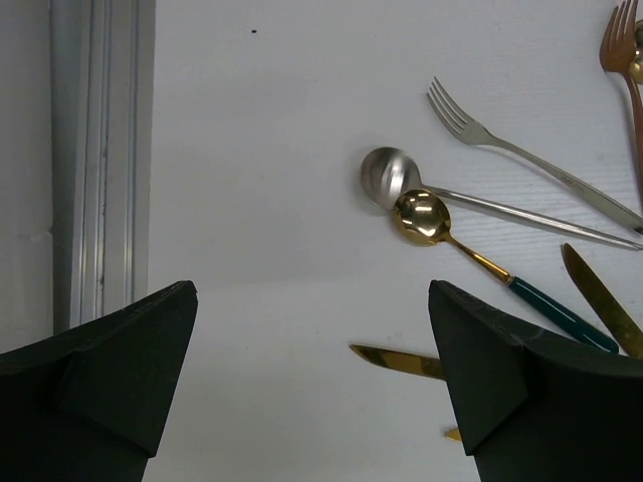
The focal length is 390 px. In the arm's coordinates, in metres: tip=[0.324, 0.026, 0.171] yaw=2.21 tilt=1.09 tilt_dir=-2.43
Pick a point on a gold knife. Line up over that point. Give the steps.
Gold knife: pixel (624, 328)
Going straight down, the gripper lands at: (345, 307)
Offset right in the picture ≈ 0.197 m
Offset up in the picture ≈ -0.018 m
Picture right, in the arm's axes = (cos(yaw), sin(yaw)) = (cos(2.21), sin(2.21)) = (-0.597, 0.803)
Picture up, in the arm's axes = (-sin(yaw), cos(yaw)) = (-0.803, -0.597)
Move = offset right * picture right + offset up * picture up = 0.197 * (-0.597, 0.803) + (-0.018) * (-0.803, -0.597) = (-0.103, 0.169) m
New position = tip + move = (0.324, 0.026) + (-0.103, 0.169) = (0.221, 0.195) m
Distance to move = sqrt((-0.103)^2 + 0.169^2) = 0.198 m
Lined up before the move (within 0.02 m)? 0.198 >= 0.02, so no
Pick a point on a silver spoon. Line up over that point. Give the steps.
Silver spoon: pixel (389, 173)
Going straight down, the gripper lands at: (345, 307)
Offset right in the picture ≈ 0.036 m
Offset up in the picture ≈ 0.097 m
Picture right, in the arm's axes = (cos(yaw), sin(yaw)) = (cos(2.21), sin(2.21)) = (-0.597, 0.803)
Picture up, in the arm's axes = (-sin(yaw), cos(yaw)) = (-0.803, -0.597)
Move = offset right * picture right + offset up * picture up = 0.036 * (-0.597, 0.803) + 0.097 * (-0.803, -0.597) = (-0.099, -0.029) m
New position = tip + move = (0.324, 0.026) + (-0.099, -0.029) = (0.225, -0.003) m
Distance to move = sqrt((-0.099)^2 + (-0.029)^2) = 0.103 m
Lined up before the move (within 0.02 m)? 0.103 >= 0.02, so no
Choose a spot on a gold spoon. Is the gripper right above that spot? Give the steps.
Gold spoon: pixel (420, 215)
Going straight down, the gripper lands at: (345, 307)
Offset right in the picture ≈ 0.057 m
Offset up in the picture ≈ 0.063 m
Picture right, in the arm's axes = (cos(yaw), sin(yaw)) = (cos(2.21), sin(2.21)) = (-0.597, 0.803)
Picture up, in the arm's axes = (-sin(yaw), cos(yaw)) = (-0.803, -0.597)
Move = offset right * picture right + offset up * picture up = 0.057 * (-0.597, 0.803) + 0.063 * (-0.803, -0.597) = (-0.085, 0.008) m
New position = tip + move = (0.324, 0.026) + (-0.085, 0.008) = (0.239, 0.034) m
Distance to move = sqrt((-0.085)^2 + 0.008^2) = 0.085 m
Lined up (within 0.02 m)? 0.085 >= 0.02, so no
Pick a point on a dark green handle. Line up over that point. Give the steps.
Dark green handle: pixel (566, 318)
Going straight down, the gripper lands at: (345, 307)
Offset right in the picture ≈ 0.157 m
Offset up in the picture ≈ -0.011 m
Picture right, in the arm's axes = (cos(yaw), sin(yaw)) = (cos(2.21), sin(2.21)) = (-0.597, 0.803)
Picture up, in the arm's axes = (-sin(yaw), cos(yaw)) = (-0.803, -0.597)
Move = offset right * picture right + offset up * picture up = 0.157 * (-0.597, 0.803) + (-0.011) * (-0.803, -0.597) = (-0.085, 0.133) m
New position = tip + move = (0.324, 0.026) + (-0.085, 0.133) = (0.239, 0.159) m
Distance to move = sqrt((-0.085)^2 + 0.133^2) = 0.158 m
Lined up before the move (within 0.02 m)? 0.158 >= 0.02, so no
